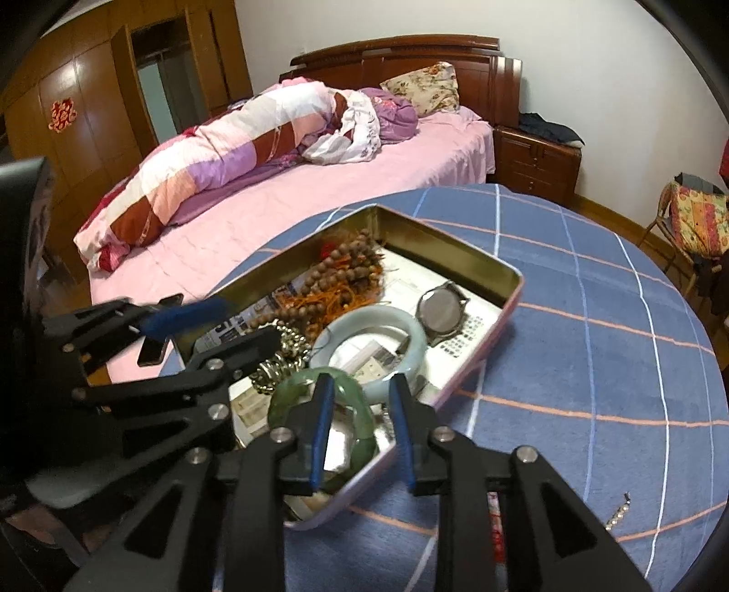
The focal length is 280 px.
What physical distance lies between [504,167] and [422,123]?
0.55m

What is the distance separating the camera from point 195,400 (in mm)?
86

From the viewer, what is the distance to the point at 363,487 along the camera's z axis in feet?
0.40

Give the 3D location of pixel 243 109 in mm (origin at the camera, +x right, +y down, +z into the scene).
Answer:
(-384, -692, 713)

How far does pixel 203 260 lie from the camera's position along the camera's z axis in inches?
22.33

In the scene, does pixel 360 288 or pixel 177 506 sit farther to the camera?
pixel 360 288

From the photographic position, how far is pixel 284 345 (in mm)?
174

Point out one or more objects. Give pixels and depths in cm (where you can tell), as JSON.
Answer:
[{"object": "pale jade bangle", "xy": [369, 319]}, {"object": "green jade bangle", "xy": [292, 396]}, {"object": "gold tin tray", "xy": [460, 248], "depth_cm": 19.6}, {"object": "blue-clothed worktop", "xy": [592, 292], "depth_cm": 19.4}]

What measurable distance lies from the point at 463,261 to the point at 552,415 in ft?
0.43

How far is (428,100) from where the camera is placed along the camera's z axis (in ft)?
3.93

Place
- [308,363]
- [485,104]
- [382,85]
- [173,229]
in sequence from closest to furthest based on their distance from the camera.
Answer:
[308,363] < [173,229] < [485,104] < [382,85]

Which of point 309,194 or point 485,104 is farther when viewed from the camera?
point 485,104

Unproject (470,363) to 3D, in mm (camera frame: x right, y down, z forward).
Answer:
(59, 26, 133)

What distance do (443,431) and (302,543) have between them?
0.11 meters

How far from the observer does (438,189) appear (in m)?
0.32

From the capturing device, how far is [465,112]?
4.008ft

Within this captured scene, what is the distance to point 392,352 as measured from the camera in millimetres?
188

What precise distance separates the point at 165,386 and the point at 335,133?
1.04 m
